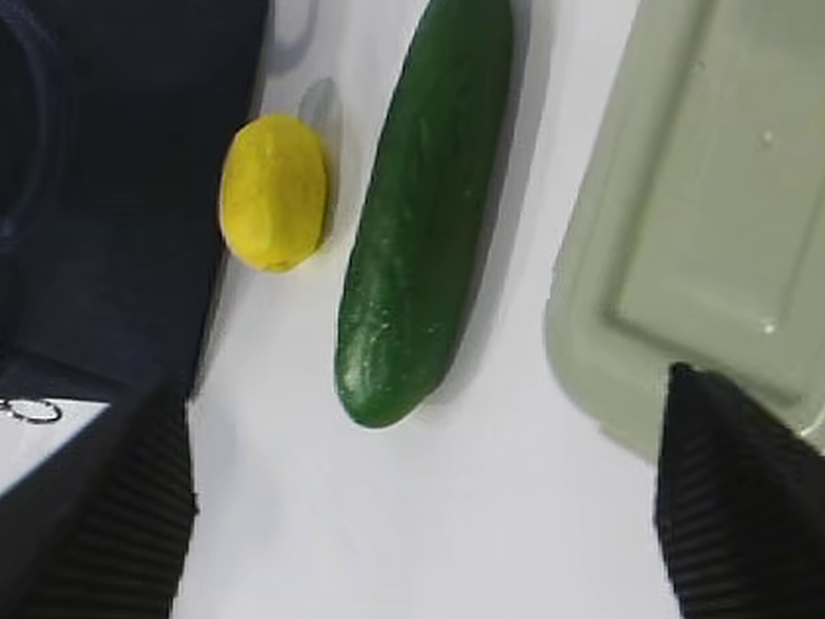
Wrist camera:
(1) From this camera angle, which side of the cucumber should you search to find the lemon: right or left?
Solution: Left
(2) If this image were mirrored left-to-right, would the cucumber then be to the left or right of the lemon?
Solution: Left
